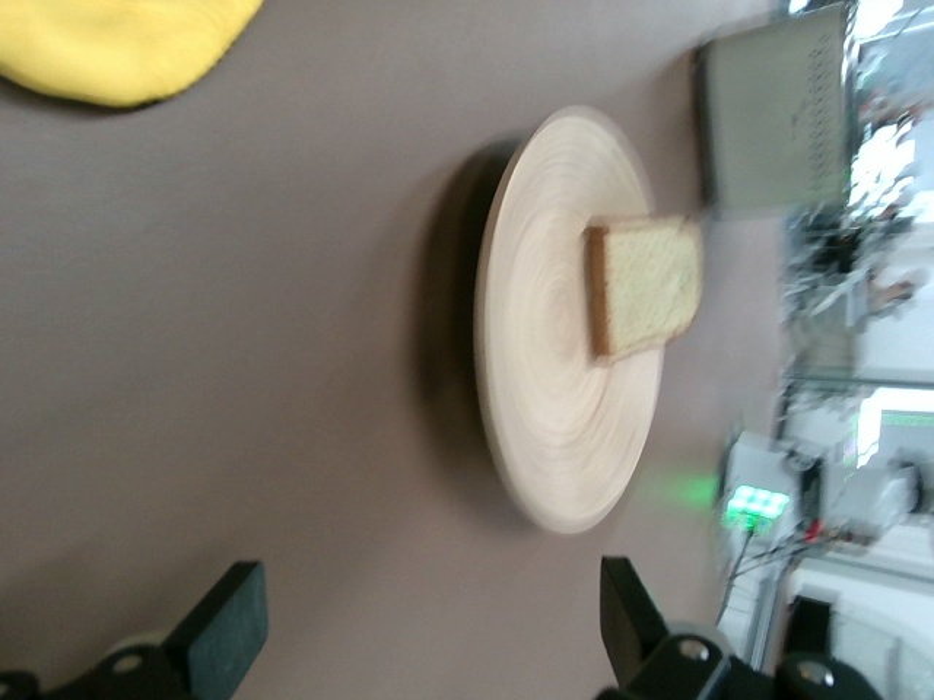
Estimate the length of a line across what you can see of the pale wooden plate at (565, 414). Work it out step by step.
Physical span ≈ 29.3 cm
Edges: (550, 117), (583, 530)
Apparent span = √((583 − 550)² + (530 − 117)²) = 414 px
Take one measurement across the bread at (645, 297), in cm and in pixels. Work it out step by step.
Physical span ≈ 11.2 cm
Edges: (642, 219), (648, 347)
Apparent span = √((648 − 642)² + (347 − 219)²) = 128 px
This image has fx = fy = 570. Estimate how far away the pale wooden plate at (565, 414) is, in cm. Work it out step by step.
Distance from the camera = focal length × physical span ÷ apparent span = 570 × 29.3 ÷ 414 = 40.3 cm
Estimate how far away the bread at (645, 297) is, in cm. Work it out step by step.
Distance from the camera = focal length × physical span ÷ apparent span = 570 × 11.2 ÷ 128 = 49.9 cm
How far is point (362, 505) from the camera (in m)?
0.29
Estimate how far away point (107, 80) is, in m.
0.18
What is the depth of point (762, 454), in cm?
97.4
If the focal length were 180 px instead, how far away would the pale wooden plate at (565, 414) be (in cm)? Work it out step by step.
Distance from the camera = focal length × physical span ÷ apparent span = 180 × 29.3 ÷ 414 = 12.7 cm
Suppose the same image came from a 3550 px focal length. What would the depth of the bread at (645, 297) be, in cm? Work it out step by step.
Distance from the camera = focal length × physical span ÷ apparent span = 3550 × 11.2 ÷ 128 = 310.6 cm
